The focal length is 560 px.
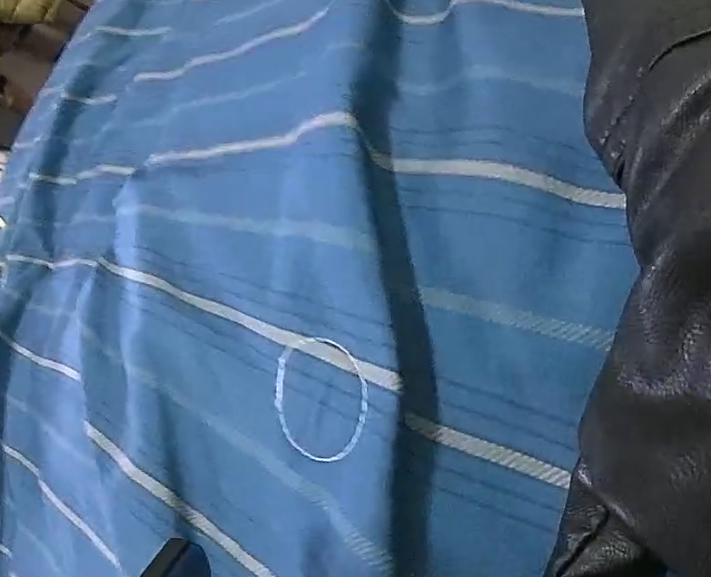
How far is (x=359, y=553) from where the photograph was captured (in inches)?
5.01

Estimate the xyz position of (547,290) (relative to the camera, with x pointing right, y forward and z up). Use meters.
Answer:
(0.045, 0.127, 0.000)

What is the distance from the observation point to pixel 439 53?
18.3 centimetres

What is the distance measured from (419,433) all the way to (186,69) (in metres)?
0.275

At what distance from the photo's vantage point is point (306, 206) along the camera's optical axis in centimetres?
18.5

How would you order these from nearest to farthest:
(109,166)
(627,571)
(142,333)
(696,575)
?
(696,575)
(627,571)
(142,333)
(109,166)

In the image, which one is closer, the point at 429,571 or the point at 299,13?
the point at 429,571

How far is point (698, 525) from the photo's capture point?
0.057 meters

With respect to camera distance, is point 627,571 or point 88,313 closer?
point 627,571

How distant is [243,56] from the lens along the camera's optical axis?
0.887 ft

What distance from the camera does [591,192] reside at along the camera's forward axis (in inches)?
5.12

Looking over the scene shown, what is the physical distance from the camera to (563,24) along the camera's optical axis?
15.7 cm

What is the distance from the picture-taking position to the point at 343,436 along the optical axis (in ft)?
0.470

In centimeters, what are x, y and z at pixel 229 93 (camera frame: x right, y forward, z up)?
(-6.4, 26.2, 9.7)

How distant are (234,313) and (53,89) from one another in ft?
1.467

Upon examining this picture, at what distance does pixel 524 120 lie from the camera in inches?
5.91

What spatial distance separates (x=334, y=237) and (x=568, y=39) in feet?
0.315

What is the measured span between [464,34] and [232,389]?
0.471ft

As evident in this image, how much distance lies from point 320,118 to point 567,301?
0.381 feet

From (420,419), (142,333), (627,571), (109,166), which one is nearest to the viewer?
(627,571)

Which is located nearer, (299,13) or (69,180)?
(299,13)

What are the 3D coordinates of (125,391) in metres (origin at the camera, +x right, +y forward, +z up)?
(-0.096, 0.215, -0.039)

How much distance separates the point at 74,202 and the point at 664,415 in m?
0.381
